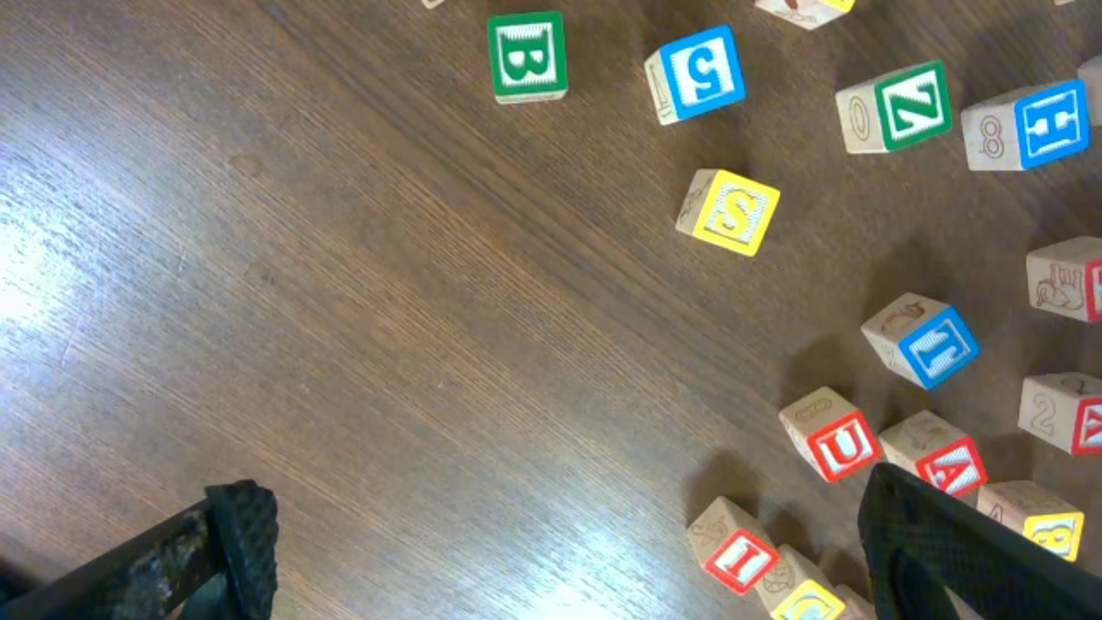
1. Suppose the red-lettered cube at [736, 553] and the green-topped cube at [529, 33] swapped positions. From the camera's view, which side of the red-lettered cube at [736, 553] would the green-topped cube at [529, 33] sit on, right or left?
A. right B. left
A.
2. In the camera's view, which way would the green-topped cube at [529, 33] need to slide to line up with the red-lettered cube at [736, 553]: left or right?
A. left B. right
B.
3. If this photo were flipped upside down, would the red-lettered cube at [736, 553] appear below the green-topped cube at [529, 33]?
A. yes B. no
B.
4. Scanning this photo from top to bottom, which of the green-topped cube at [529, 33] or the block at [823, 422] do you reach last?
A. the block B. the green-topped cube
A.
5. If the image is split into two equal columns numbered 0 and 1 from the right, which holds the block at [823, 422], column 0 or column 1?
A. column 1 B. column 0
B.
6. With scissors working down from the picture's top, which of the block at [823, 422] or the red-lettered cube at [736, 553] do they reach first?
A. the block B. the red-lettered cube
A.
